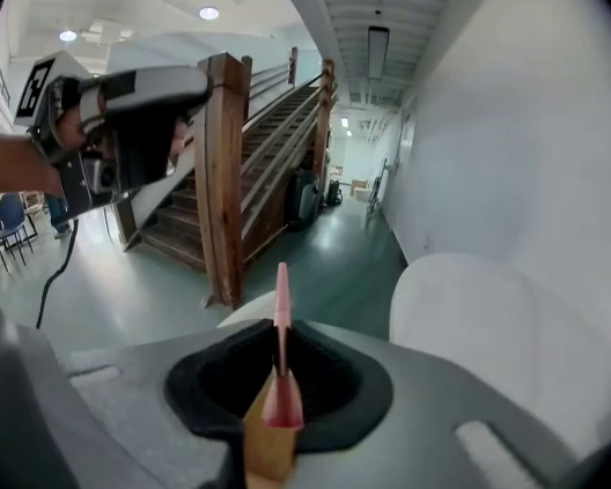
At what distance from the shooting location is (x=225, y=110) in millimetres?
547

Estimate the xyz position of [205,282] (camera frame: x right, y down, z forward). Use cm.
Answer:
(-74.5, 29.8, 117.7)

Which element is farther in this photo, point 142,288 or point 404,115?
point 404,115

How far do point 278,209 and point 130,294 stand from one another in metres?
1.541

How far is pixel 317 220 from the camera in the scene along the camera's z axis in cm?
286.2

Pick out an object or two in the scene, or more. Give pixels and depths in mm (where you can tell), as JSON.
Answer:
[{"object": "slim pink makeup stick", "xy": [280, 310]}, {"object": "wooden staircase", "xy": [223, 169], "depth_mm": 655}]

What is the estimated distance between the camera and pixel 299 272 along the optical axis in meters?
1.571

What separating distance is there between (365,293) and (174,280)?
60.75 inches

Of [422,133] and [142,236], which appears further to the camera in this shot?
[422,133]

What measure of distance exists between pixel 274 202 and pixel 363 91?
3598 mm

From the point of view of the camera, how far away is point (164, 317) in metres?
0.859

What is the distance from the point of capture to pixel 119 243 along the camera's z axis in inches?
52.19

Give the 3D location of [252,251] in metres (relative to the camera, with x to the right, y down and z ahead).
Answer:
(-0.455, 0.063, 1.474)

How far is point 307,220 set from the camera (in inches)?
94.65

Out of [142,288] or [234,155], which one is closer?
[234,155]

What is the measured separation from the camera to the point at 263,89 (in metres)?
2.815

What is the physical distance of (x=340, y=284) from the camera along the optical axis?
4.892 ft

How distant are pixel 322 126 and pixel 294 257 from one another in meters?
2.022
